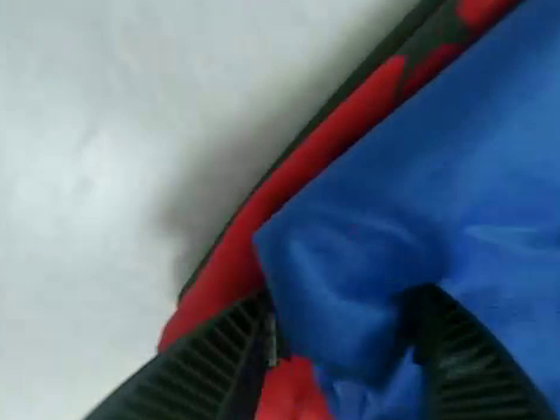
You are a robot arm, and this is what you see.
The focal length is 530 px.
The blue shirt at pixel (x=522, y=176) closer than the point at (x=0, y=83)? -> Yes
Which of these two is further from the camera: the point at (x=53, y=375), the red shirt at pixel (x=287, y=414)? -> The point at (x=53, y=375)
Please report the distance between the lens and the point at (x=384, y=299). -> 12.3 centimetres
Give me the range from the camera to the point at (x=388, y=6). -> 13.8 centimetres
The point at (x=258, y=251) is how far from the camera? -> 12.3 centimetres
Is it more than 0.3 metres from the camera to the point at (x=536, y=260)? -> No
